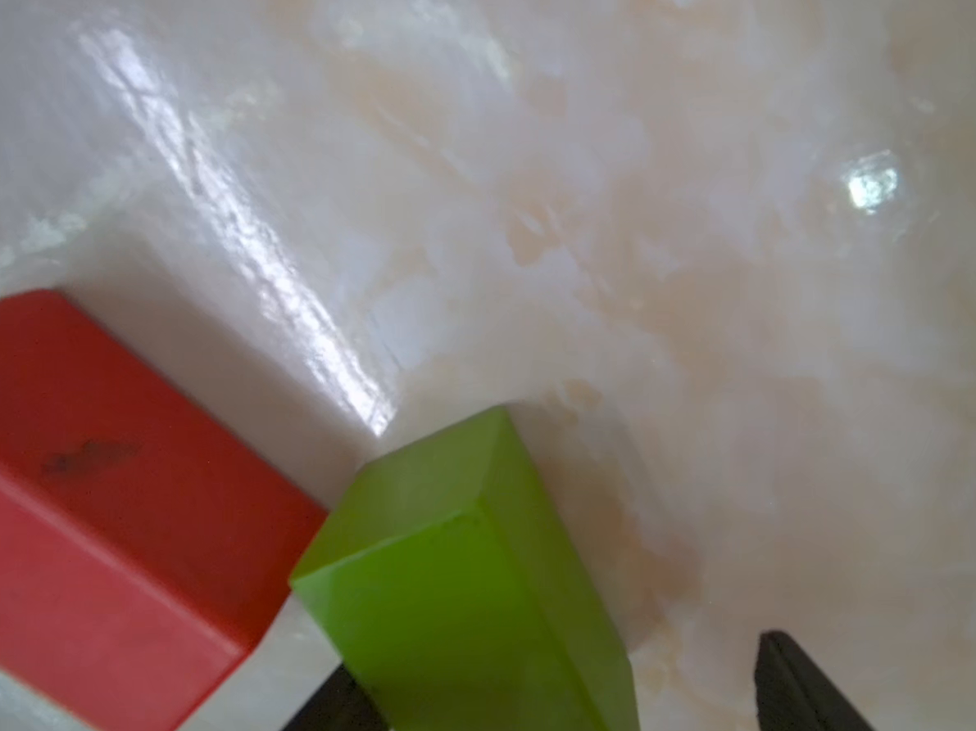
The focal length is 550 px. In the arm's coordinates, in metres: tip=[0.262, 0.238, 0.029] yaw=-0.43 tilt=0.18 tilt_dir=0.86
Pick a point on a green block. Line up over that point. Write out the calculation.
Green block: pixel (457, 614)
Going straight down, the gripper lands at: (571, 669)
Offset right in the picture ≈ -0.017 m
Offset up in the picture ≈ 0.021 m
Picture right, in the arm's axes = (cos(yaw), sin(yaw)) = (cos(-0.43), sin(-0.43)) = (0.909, -0.417)
Picture up, in the arm's axes = (-sin(yaw), cos(yaw)) = (0.417, 0.909)
Move = offset right × picture right + offset up × picture up = -0.017 × (0.909, -0.417) + 0.021 × (0.417, 0.909) = (-0.007, 0.026) m
Target = tip + move = (0.262, 0.238) + (-0.007, 0.026) = (0.255, 0.264) m
Distance to move = √((-0.007)² + 0.026²) = 0.027 m
Lined up before moving (within 0.02 m)? 0.027 ≥ 0.02, so no
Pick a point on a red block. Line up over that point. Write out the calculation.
Red block: pixel (35, 501)
Going straight down, the gripper lands at: (571, 669)
Offset right in the picture ≈ -0.072 m
Offset up in the picture ≈ 0.036 m
Picture right, in the arm's axes = (cos(yaw), sin(yaw)) = (cos(-0.43), sin(-0.43)) = (0.909, -0.417)
Picture up, in the arm's axes = (-sin(yaw), cos(yaw)) = (0.417, 0.909)
Move = offset right × picture right + offset up × picture up = -0.072 × (0.909, -0.417) + 0.036 × (0.417, 0.909) = (-0.050, 0.063) m
Target = tip + move = (0.262, 0.238) + (-0.050, 0.063) = (0.212, 0.301) m
Distance to move = √((-0.050)² + 0.063²) = 0.080 m
Lined up before moving (within 0.02 m)? 0.080 ≥ 0.02, so no
